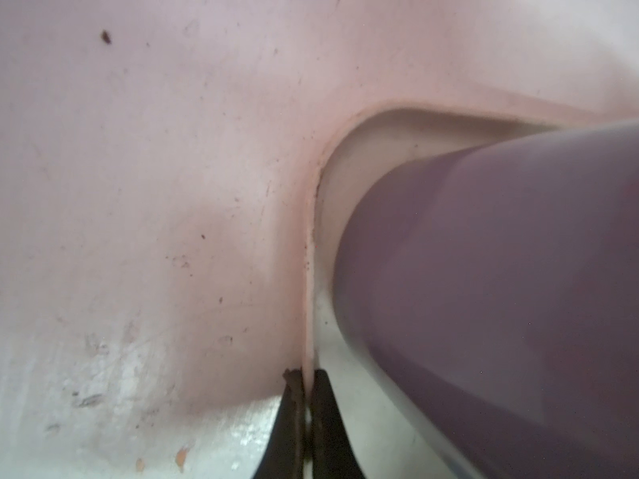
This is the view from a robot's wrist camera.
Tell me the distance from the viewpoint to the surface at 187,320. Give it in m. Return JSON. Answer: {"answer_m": 0.085}
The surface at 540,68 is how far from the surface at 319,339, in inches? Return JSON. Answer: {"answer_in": 5.7}
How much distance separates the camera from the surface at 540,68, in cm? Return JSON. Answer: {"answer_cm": 12.1}
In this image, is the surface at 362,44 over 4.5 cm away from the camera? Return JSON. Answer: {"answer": true}
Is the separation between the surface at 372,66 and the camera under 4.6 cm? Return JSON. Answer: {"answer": false}
